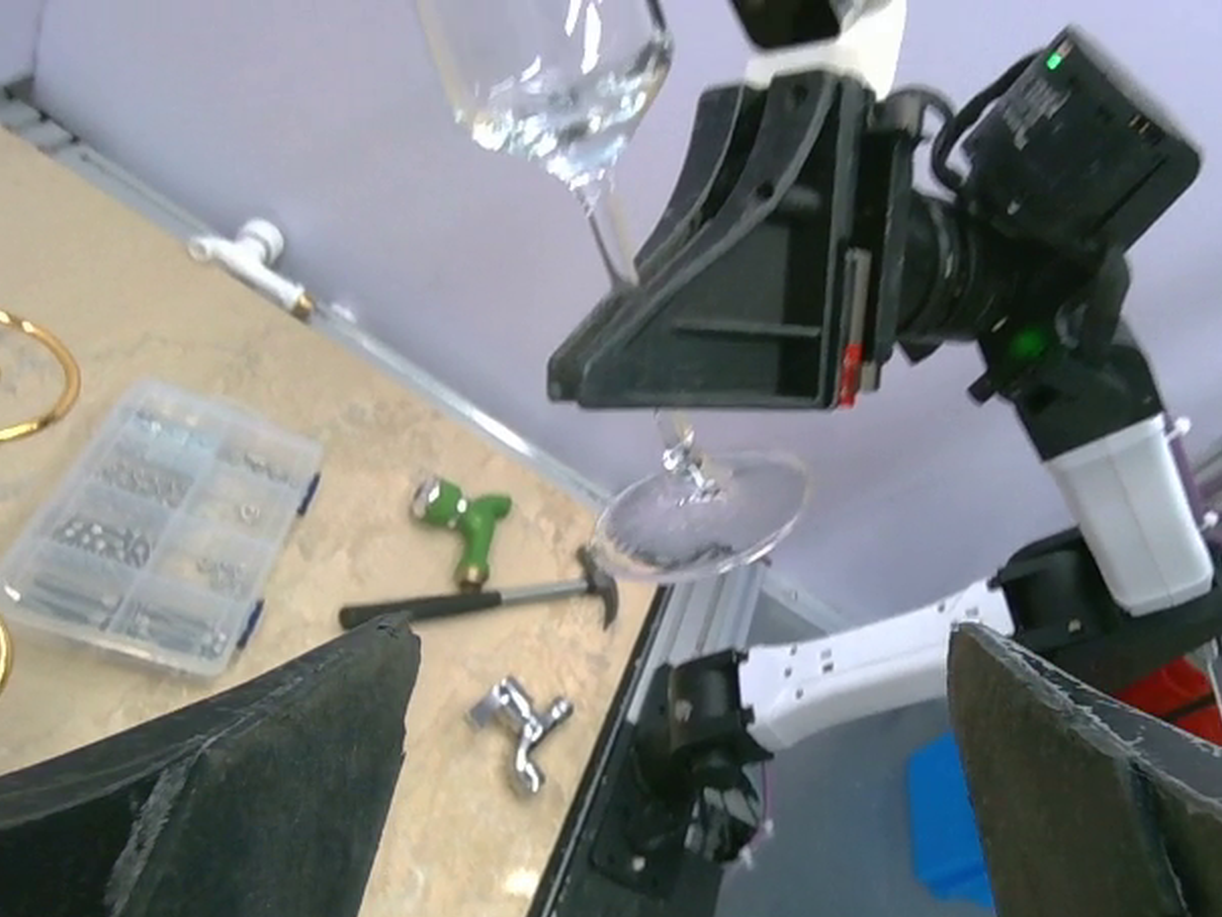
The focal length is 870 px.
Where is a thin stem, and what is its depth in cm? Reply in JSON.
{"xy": [599, 201], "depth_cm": 22.9}
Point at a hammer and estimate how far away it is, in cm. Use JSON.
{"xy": [446, 606], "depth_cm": 69.3}
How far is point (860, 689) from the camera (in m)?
0.588
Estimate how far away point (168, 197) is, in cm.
83.3
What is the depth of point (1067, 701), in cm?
10.4
